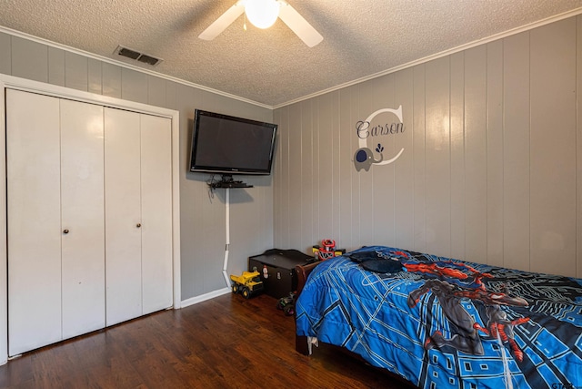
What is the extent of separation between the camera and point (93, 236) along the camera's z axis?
2516mm

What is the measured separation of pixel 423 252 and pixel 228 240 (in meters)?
2.23

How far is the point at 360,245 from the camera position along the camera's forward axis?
9.91 feet

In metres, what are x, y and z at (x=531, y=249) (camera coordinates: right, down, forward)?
(1.79, 0.41, 2.05)

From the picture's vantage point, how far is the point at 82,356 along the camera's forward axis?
2.16m

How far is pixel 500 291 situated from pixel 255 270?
2.59 metres

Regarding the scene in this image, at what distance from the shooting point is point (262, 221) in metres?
3.88

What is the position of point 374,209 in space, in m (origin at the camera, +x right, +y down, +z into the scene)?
(0.88, 0.15, 2.90)

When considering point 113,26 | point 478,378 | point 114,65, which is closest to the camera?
point 478,378

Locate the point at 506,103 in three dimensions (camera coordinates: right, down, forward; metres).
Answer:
(1.67, -0.71, 2.14)

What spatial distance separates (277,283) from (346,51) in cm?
253

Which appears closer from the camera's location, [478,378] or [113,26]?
[478,378]

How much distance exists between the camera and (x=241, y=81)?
3.06 meters

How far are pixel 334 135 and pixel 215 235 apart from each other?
6.15 feet

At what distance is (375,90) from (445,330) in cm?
228

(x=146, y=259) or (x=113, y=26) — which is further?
(x=146, y=259)

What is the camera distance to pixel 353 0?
173 centimetres

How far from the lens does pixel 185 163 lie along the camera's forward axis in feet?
10.2

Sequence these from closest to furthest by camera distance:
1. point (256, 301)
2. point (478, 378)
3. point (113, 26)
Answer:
point (478, 378) → point (113, 26) → point (256, 301)

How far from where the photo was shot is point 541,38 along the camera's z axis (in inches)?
78.6

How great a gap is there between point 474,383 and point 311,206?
238 cm

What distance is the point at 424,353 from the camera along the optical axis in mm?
1521

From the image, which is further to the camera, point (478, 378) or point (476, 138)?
point (476, 138)
